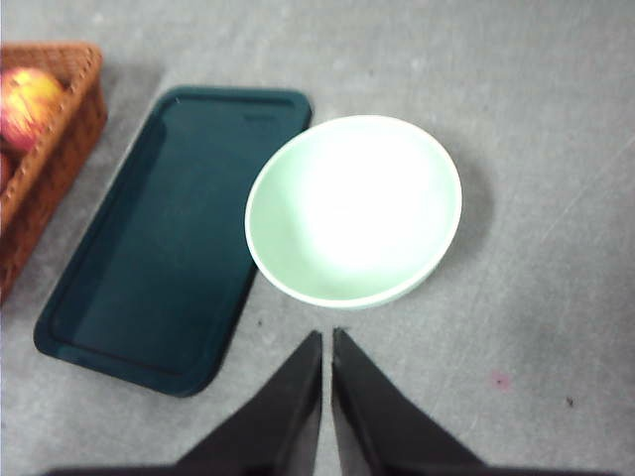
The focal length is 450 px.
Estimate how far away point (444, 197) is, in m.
0.29
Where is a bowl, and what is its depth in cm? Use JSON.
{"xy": [353, 212], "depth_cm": 34.2}
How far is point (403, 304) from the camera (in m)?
0.30
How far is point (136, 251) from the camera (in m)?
0.37
